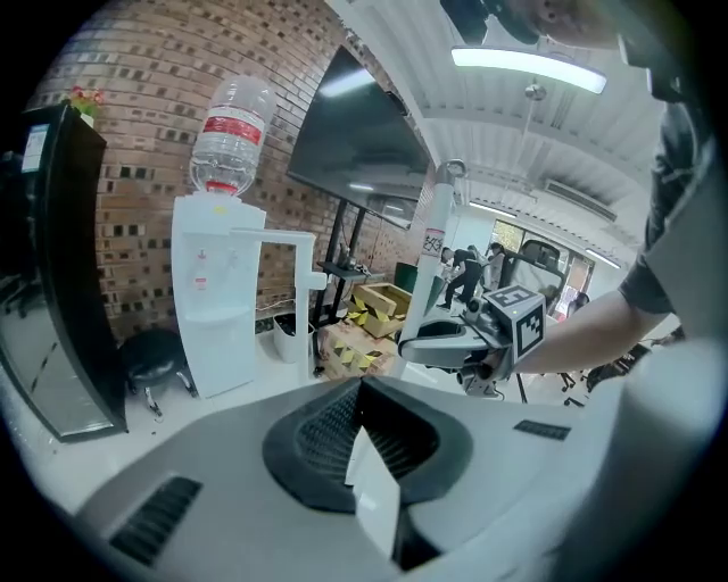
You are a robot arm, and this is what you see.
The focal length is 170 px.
Question: Depth of the spot at pixel 209,276 from the viewer? A rough figure will do.
Answer: 0.5 m

Question: What's the range from the camera to the spot at pixel 317,139? A rough figure will do.
Answer: 0.6 m

Question: distance camera the spot at pixel 473,176
A rough figure will do.
Answer: 3.4 m

Question: distance the spot at pixel 317,139 and the spot at pixel 233,172
A rough figure will do.
Answer: 0.4 m

Question: Where along the depth axis is the spot at pixel 233,172, counting from the camera? A rough figure will do.
Answer: 0.5 m

Question: Measure the spot at pixel 473,176 to the spot at pixel 284,289, straight line. A rough figure will do.
Answer: 4.7 m

Question: i need the depth for the spot at pixel 284,289
A rough figure will do.
Answer: 1.4 m

Question: Camera distance of the spot at pixel 490,167? A rough figure will do.
Answer: 2.9 m

